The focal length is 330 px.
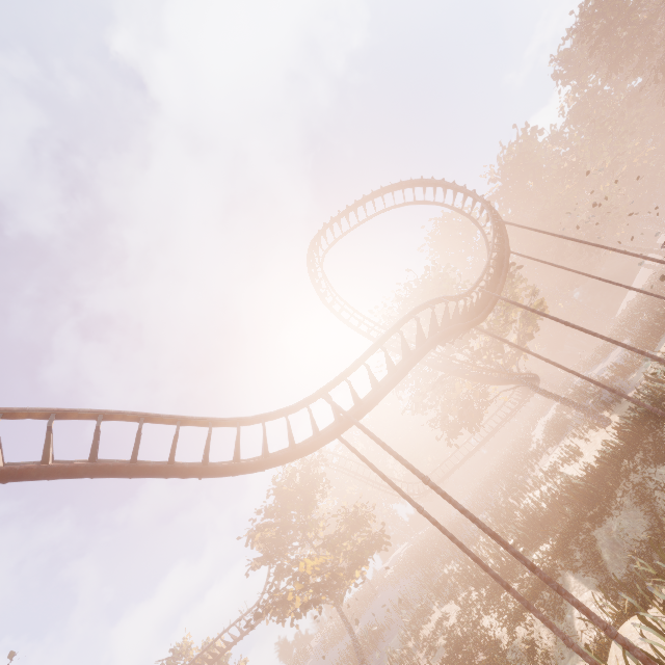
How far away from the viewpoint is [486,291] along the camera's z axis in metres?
16.2

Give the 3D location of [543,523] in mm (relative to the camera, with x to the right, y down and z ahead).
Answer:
(13106, 11818, 20609)

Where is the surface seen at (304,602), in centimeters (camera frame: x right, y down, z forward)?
(-202, 1982, 2444)

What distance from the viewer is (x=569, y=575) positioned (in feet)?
45.1

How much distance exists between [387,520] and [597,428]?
49.0 metres

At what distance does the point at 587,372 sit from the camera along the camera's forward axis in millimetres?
46000

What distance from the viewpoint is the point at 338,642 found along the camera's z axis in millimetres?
42844

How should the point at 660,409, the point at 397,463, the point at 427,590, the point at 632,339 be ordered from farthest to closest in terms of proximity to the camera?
1. the point at 397,463
2. the point at 632,339
3. the point at 427,590
4. the point at 660,409

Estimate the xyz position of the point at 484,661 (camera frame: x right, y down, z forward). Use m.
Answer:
(6.40, 13.82, 13.98)

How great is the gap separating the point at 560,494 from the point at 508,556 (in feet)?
16.5

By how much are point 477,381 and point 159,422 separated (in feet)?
73.7

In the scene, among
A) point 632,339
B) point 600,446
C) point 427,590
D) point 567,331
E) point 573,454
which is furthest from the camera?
point 567,331

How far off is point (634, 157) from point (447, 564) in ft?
268

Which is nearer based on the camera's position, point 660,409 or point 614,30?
point 660,409

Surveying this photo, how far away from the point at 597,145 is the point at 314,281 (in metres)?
64.0

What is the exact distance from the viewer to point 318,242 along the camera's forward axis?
24672mm

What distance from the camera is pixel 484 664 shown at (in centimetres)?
1392

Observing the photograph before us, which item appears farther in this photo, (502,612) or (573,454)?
(573,454)

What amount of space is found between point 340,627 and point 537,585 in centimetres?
4079

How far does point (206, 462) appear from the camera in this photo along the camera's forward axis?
9.37m

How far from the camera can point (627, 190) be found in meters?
77.5

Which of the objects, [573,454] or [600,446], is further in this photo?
[573,454]

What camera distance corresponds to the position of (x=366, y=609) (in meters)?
46.8
